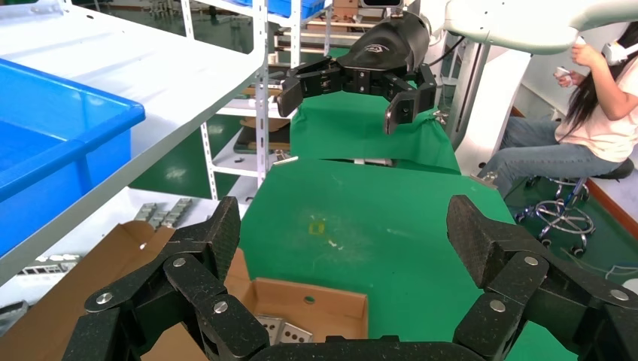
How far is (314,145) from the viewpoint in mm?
1459

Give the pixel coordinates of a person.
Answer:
(595, 106)

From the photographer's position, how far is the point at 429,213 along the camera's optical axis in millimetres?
754

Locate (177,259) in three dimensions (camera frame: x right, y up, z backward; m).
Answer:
(-0.046, -0.024, -0.106)

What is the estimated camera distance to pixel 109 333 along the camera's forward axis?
0.079 meters

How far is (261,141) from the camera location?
2.744 feet

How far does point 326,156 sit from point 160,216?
0.818 meters

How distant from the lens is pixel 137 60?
23.92 inches

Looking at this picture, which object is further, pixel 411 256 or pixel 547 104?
pixel 547 104

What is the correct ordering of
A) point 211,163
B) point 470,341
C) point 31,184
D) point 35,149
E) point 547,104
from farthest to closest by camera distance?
point 547,104 → point 211,163 → point 35,149 → point 31,184 → point 470,341

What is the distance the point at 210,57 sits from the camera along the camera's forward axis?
0.681m

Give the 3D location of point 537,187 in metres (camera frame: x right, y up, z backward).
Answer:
(1.595, -0.023, -2.381)

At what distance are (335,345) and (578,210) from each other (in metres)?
2.664

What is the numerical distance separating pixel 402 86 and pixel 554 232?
89.41 inches

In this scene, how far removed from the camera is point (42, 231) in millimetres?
266

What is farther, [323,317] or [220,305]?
[323,317]

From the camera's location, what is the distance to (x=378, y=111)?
1.406 m

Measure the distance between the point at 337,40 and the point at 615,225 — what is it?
8.173ft
